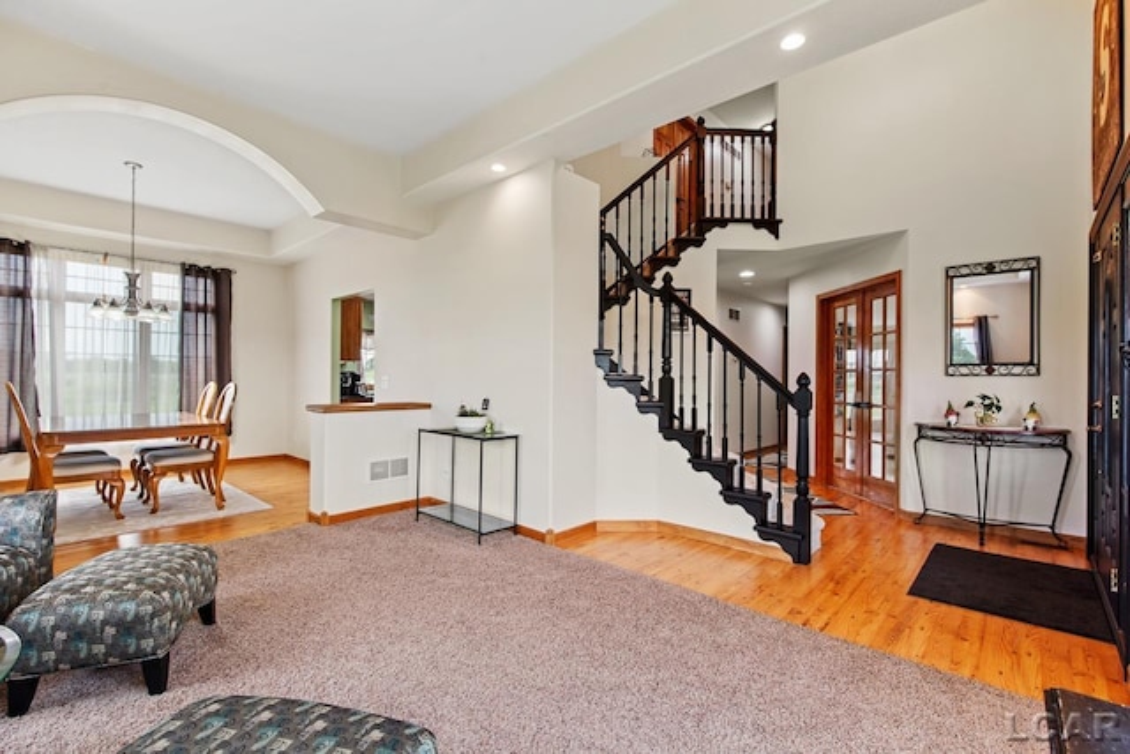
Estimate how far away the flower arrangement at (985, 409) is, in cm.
396.9
